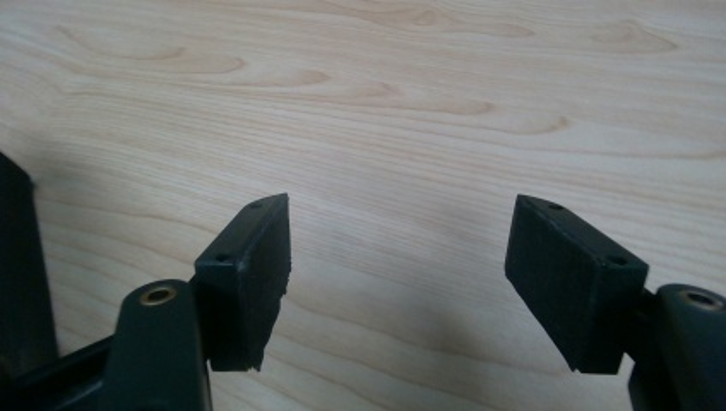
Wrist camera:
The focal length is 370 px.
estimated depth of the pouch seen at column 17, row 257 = 13 cm
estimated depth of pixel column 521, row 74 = 18 cm
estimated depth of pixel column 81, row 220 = 16 cm
